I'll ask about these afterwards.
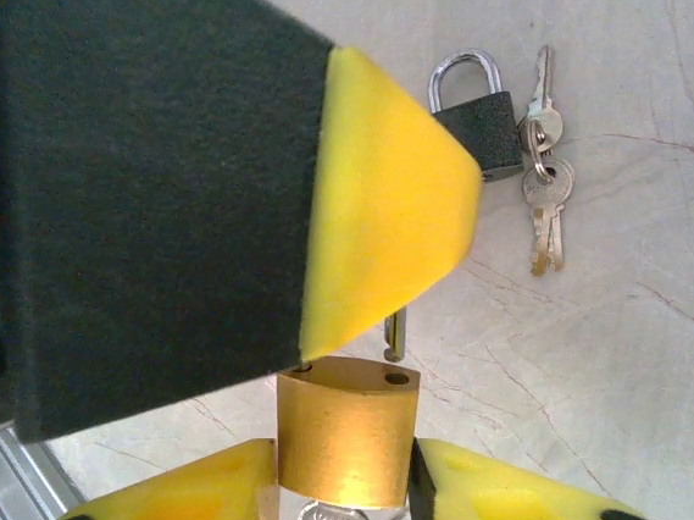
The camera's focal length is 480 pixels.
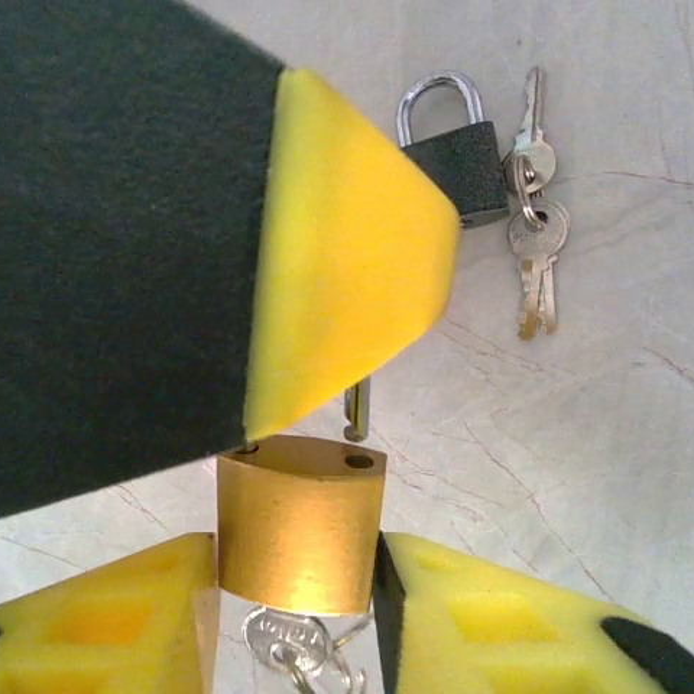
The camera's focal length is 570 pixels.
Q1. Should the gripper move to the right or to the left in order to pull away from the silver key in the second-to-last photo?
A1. Left.

